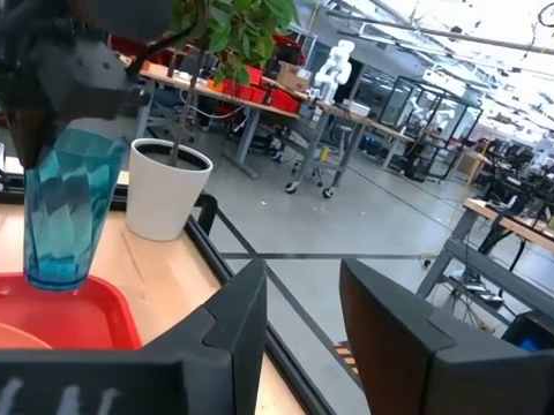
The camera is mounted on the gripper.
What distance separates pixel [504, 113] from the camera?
488.0 centimetres
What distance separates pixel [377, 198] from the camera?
476.9 centimetres
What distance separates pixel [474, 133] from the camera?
514.6 centimetres
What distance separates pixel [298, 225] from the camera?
311.4 centimetres
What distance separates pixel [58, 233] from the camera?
35.4 centimetres
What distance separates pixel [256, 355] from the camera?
8.1 centimetres
